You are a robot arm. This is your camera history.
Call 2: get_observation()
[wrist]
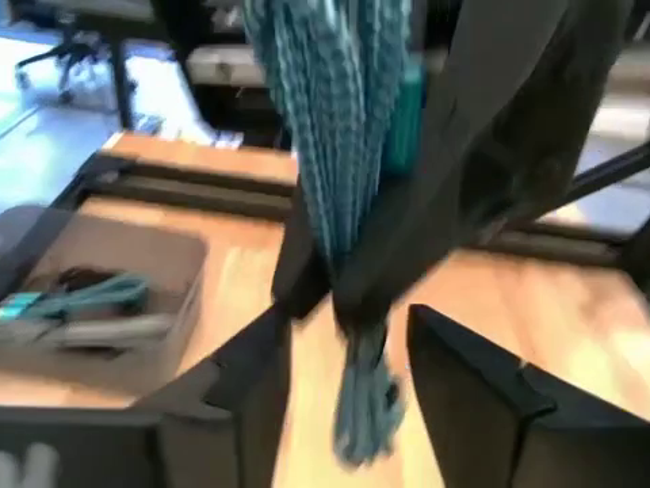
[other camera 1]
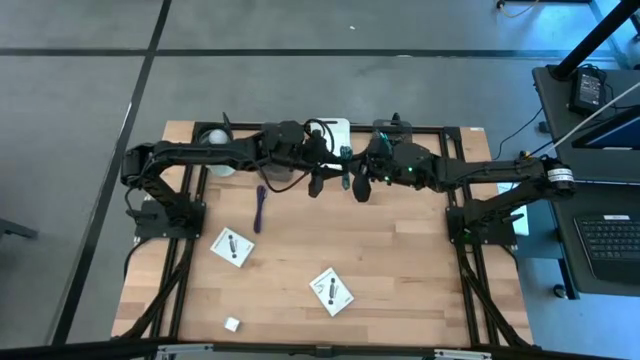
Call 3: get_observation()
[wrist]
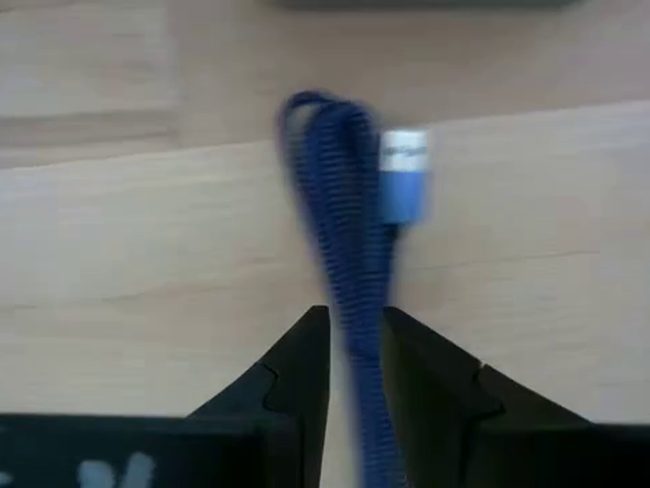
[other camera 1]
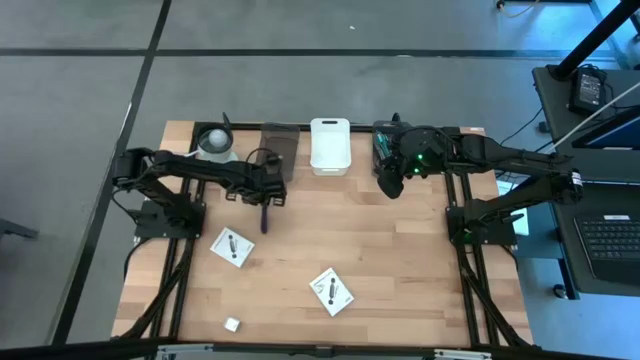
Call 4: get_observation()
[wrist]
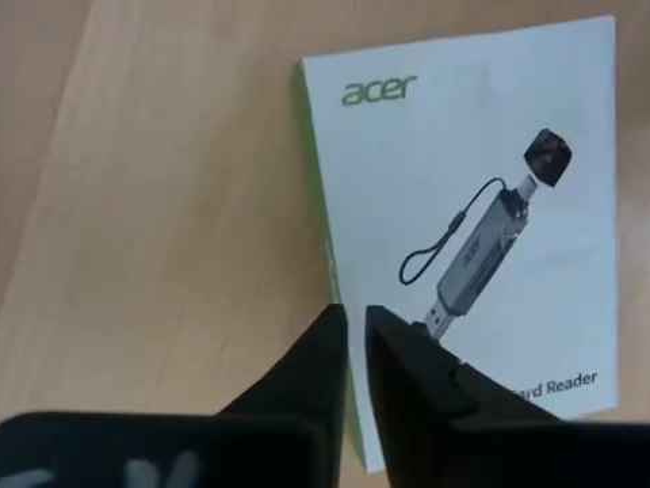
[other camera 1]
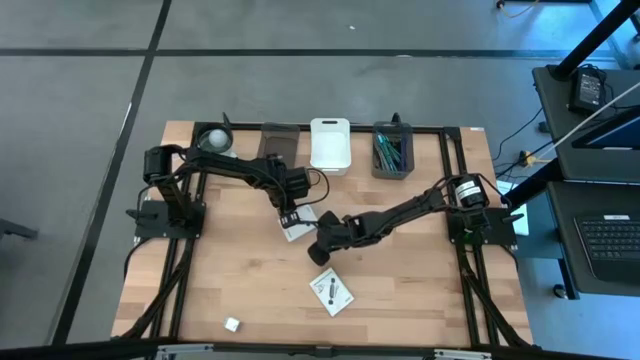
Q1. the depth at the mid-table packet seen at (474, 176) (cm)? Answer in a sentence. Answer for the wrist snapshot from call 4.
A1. The depth of the mid-table packet seen at (474, 176) is 12 centimeters.

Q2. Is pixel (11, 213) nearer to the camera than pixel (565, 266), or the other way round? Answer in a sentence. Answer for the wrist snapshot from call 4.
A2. From the camera's viewpoint, the closer of pixel (565, 266) and pixel (11, 213) is pixel (11, 213).

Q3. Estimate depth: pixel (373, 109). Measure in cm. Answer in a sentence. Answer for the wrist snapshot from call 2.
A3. The z-distance from the camera to pixel (373, 109) is 9 centimeters.

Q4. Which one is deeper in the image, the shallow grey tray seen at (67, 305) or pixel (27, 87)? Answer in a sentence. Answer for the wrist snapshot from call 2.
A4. Of pixel (27, 87) and the shallow grey tray seen at (67, 305), the more remote from the camera is pixel (27, 87).

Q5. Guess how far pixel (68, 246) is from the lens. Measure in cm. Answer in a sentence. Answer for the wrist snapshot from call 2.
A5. Measured from the camera, pixel (68, 246) is 44 centimeters away.

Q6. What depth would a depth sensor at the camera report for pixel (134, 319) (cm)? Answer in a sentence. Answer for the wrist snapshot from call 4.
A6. From where the picture was taken, pixel (134, 319) is about 12 centimeters away.

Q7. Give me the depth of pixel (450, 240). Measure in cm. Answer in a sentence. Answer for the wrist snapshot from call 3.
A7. The depth of pixel (450, 240) is 14 centimeters.

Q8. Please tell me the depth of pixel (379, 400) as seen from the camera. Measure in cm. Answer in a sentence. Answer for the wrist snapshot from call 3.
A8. From where the picture was taken, pixel (379, 400) is about 14 centimeters away.

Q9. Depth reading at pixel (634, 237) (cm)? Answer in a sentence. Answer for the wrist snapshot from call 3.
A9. The range from the camera to pixel (634, 237) is 15 centimeters.

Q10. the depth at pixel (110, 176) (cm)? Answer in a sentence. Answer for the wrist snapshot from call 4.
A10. Pixel (110, 176) lies at roughly 11 centimeters from the camera.

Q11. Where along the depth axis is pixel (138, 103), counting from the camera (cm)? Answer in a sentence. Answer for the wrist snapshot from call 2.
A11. The camera sees pixel (138, 103) at a depth of 237 centimeters.

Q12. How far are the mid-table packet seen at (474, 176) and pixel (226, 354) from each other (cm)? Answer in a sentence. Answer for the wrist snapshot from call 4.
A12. The estimated distance from pixel (226, 354) to the mid-table packet seen at (474, 176) is 9 centimeters.

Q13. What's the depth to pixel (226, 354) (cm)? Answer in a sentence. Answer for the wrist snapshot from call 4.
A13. As far as I can tell, pixel (226, 354) is 13 centimeters from the camera.

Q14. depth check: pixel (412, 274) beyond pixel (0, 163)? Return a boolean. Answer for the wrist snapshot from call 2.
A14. false

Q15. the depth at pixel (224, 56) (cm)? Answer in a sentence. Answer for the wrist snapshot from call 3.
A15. The distance from the camera to pixel (224, 56) is 13 centimeters.

